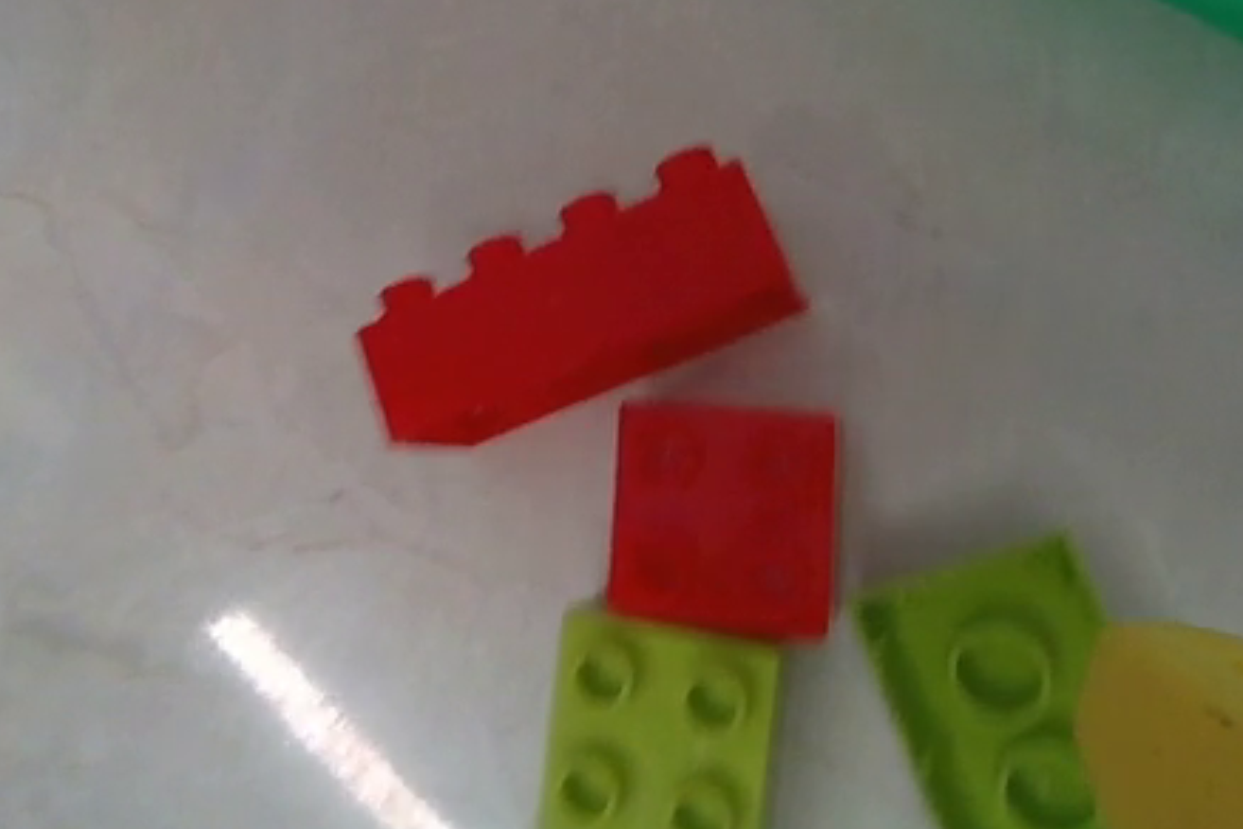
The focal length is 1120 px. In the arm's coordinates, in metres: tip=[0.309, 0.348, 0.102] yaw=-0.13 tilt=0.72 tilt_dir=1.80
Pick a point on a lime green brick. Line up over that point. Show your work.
Lime green brick: pixel (665, 711)
Spot straight below the gripper: (667, 611)
Error right in the image ≈ 0.000 m
Error up in the image ≈ -0.014 m
Image right, in the arm's axes = (cos(yaw), sin(yaw)) = (cos(-0.13), sin(-0.13)) = (0.992, -0.130)
Image up, in the arm's axes = (-sin(yaw), cos(yaw)) = (0.130, 0.992)
Move = error right · image right + error up · image up = 0.000 · (0.992, -0.130) + (-0.014) · (0.130, 0.992) = (-0.002, -0.014) m
New position = tip + move = (0.309, 0.348) + (-0.002, -0.014) = (0.307, 0.334) m
Length of the move = √((-0.002)² + (-0.014)²) = 0.014 m
Lined up before moving (within 0.02 m)? 0.014 < 0.02, so yes
